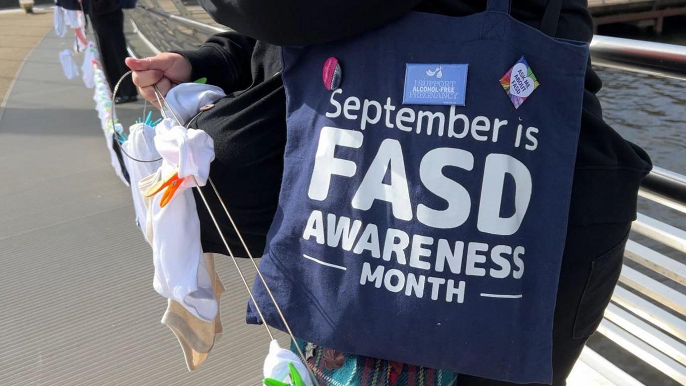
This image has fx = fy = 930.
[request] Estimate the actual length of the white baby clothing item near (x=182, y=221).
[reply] 0.232 m
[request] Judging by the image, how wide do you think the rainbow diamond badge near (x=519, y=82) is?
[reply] 0.041 m
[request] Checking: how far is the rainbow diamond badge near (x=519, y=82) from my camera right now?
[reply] 0.951 m
